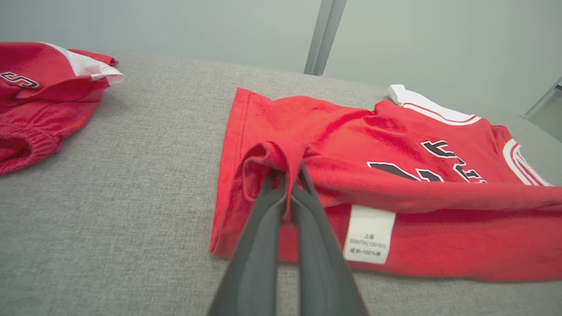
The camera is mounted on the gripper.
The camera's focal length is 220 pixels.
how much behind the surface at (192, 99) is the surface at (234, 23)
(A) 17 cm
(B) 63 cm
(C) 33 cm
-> C
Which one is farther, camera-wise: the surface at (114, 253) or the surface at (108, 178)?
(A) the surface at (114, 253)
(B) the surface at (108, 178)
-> B
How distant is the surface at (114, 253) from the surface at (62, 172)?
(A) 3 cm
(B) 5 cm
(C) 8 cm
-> C
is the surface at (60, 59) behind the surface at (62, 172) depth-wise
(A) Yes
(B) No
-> A
